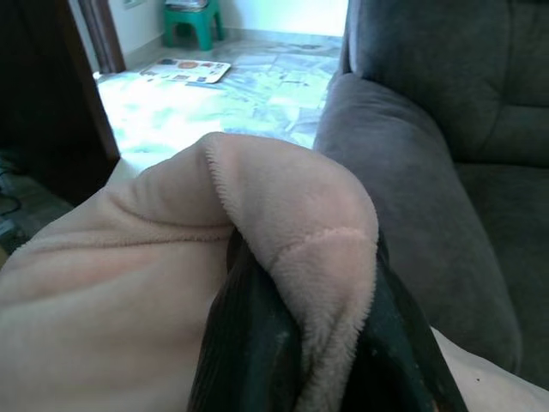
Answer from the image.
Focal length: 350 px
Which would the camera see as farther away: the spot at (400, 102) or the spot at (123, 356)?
The spot at (400, 102), by depth.
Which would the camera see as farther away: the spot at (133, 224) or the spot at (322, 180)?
The spot at (133, 224), by depth.
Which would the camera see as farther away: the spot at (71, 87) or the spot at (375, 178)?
The spot at (71, 87), by depth.
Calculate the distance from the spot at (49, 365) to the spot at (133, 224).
Estimated: 44 mm.
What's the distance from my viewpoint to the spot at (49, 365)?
Roughly 94 mm.
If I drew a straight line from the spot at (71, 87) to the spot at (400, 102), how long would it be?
Straight line: 745 mm.
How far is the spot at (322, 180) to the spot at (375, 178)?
The distance is about 402 mm.
